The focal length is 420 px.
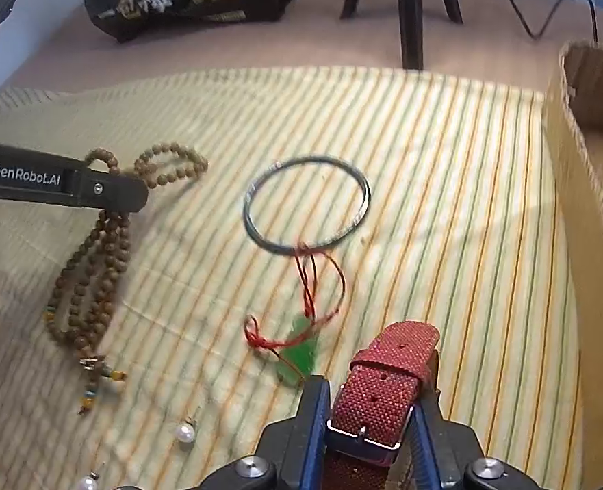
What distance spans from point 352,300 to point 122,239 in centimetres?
14.0

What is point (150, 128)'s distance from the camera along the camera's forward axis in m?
0.30

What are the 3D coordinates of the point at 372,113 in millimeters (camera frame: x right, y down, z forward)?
(45, -88, 269)

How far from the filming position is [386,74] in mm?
291

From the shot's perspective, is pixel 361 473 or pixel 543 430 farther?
pixel 543 430

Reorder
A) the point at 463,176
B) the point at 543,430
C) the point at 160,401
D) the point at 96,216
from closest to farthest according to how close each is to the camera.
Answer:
the point at 543,430 < the point at 160,401 < the point at 463,176 < the point at 96,216

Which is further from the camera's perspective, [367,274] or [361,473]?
[367,274]

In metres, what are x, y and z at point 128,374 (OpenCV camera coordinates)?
(-0.088, 0.062, 0.191)

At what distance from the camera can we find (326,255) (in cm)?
21.0

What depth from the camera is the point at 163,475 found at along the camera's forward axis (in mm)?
161

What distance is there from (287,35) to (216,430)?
1.119 ft

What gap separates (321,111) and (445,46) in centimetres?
14.4

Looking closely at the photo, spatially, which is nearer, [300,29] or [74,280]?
[74,280]

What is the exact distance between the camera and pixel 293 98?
0.959 feet

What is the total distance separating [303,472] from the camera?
0.08 m

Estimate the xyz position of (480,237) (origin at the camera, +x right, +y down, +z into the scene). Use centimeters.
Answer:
(9.0, -0.5, 20.0)

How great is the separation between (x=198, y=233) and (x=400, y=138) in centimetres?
13.4

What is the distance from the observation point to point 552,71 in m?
0.29

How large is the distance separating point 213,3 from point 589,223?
0.39 m

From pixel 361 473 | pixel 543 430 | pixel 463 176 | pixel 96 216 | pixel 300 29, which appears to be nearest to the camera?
pixel 361 473

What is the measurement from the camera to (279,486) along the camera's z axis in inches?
2.85

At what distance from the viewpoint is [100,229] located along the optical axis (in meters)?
0.24

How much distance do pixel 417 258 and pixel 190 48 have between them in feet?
1.06
